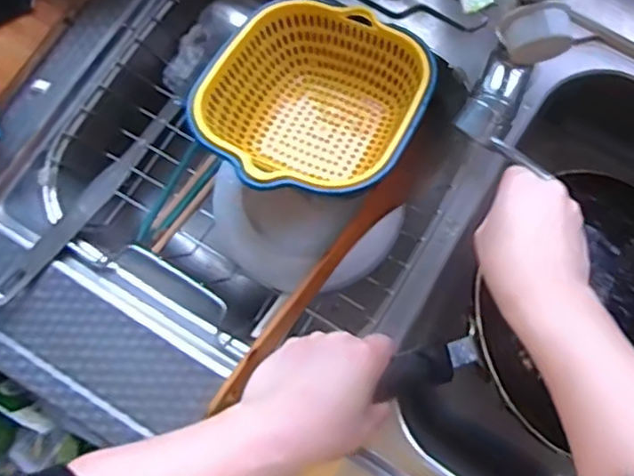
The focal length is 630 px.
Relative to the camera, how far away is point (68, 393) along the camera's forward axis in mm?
595

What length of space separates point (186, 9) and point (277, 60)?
12.3cm

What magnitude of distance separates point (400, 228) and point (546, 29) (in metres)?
0.271

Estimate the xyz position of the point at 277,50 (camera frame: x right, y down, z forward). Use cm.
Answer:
(-3.4, -17.8, 59.0)

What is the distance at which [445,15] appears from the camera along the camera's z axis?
1.883 ft

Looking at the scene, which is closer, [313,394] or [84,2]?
[313,394]

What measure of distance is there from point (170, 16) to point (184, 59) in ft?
0.165

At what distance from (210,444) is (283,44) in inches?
13.50

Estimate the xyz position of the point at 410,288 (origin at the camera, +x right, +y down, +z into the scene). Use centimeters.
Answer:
(8.4, 4.0, 55.3)

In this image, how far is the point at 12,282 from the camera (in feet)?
1.975

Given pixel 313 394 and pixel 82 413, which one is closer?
pixel 313 394

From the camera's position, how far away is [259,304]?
0.630 m

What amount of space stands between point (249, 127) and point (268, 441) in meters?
0.273

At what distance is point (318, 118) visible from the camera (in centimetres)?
59.5

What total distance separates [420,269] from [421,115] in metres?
0.137

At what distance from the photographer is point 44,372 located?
59.8 centimetres

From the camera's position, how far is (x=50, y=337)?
1.977 ft

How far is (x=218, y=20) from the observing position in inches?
24.25

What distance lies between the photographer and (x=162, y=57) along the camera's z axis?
2.160 ft

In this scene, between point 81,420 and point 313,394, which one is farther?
point 81,420

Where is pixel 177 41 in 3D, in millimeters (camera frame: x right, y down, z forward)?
(-136, -204, 660)
